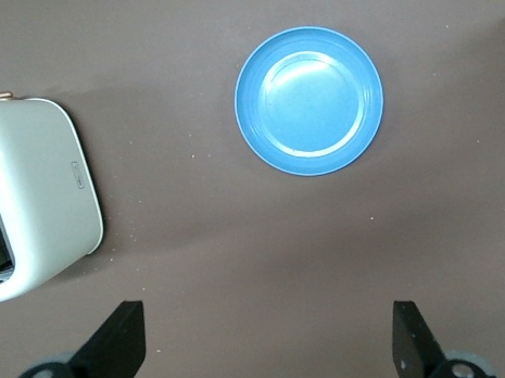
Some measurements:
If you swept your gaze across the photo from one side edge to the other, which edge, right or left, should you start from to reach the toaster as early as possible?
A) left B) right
A
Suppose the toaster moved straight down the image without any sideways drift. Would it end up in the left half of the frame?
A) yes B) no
A
